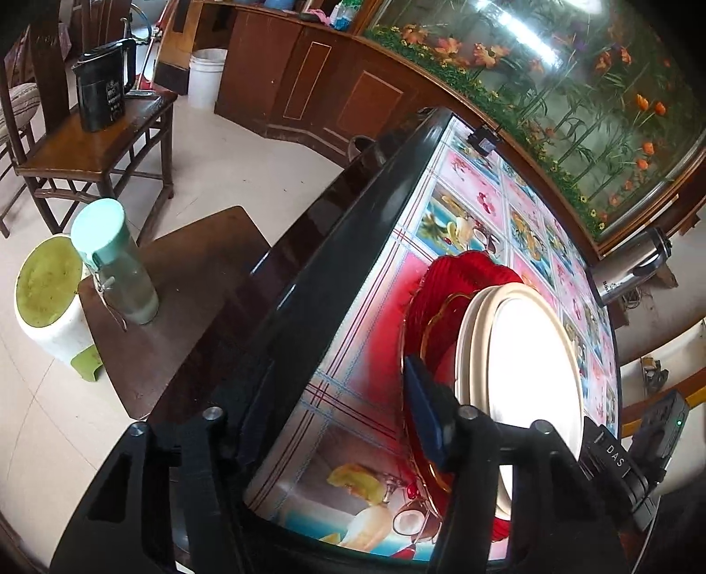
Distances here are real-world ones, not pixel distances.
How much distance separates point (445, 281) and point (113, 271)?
0.299 meters

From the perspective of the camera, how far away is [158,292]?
1.177 ft

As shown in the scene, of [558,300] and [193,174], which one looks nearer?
[558,300]

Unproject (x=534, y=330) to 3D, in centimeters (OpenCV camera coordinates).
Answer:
(12.2, 2.6, 13.7)

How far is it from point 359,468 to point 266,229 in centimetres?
106.6

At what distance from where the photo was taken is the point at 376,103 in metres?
1.126

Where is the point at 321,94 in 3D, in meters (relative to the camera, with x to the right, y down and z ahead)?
(-0.092, -1.041, 1.185)

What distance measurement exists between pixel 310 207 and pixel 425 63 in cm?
127.0

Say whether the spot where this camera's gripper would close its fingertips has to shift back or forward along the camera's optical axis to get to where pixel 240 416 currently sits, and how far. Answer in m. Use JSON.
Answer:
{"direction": "back", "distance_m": 0.057}

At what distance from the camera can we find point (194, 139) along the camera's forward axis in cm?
114.9

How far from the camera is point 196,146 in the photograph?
1.131 meters

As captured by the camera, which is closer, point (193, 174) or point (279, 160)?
point (193, 174)

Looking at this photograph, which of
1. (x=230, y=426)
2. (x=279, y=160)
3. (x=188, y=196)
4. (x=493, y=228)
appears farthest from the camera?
(x=279, y=160)

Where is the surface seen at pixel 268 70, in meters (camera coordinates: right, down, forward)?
(-0.361, -1.112, 1.016)

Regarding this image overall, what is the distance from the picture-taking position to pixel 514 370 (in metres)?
0.115

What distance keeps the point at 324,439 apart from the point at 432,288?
0.108m

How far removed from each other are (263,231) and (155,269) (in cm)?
73.7

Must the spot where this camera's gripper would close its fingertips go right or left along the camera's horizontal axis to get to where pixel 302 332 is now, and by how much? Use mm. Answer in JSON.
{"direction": "left", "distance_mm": 21}

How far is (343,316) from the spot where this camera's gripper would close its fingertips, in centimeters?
4.2

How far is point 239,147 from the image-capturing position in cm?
123.8

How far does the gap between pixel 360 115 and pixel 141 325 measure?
4.482 ft

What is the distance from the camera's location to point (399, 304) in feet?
0.628

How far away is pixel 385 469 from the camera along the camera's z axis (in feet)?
0.422

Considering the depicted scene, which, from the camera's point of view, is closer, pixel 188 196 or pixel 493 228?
pixel 493 228

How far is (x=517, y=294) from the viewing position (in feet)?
0.450

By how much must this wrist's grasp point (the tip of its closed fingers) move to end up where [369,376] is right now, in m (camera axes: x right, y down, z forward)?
(0.018, 0.017, 0.025)

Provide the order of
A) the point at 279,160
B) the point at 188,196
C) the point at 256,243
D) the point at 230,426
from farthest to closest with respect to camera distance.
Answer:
1. the point at 279,160
2. the point at 188,196
3. the point at 256,243
4. the point at 230,426
